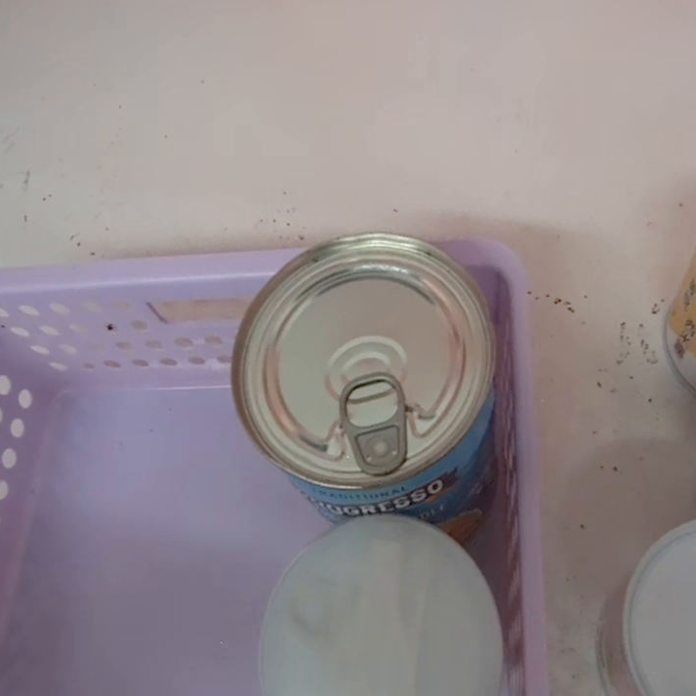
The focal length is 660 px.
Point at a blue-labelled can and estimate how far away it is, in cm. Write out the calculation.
Pixel: (364, 359)
Opposite edges: (232, 386), (492, 388)
Size in the image = sqrt((492 - 232)^2 + (388 - 386)^2) = 260 px
Real size ≈ 8.6 cm
Distance = focal length * real size / size in the image = 660 * 8.6 / 260 = 21.8 cm
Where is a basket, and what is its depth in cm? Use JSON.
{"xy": [71, 538], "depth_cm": 32.1}
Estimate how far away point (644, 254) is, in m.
0.34
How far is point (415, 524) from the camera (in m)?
0.21
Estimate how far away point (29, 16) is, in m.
0.49
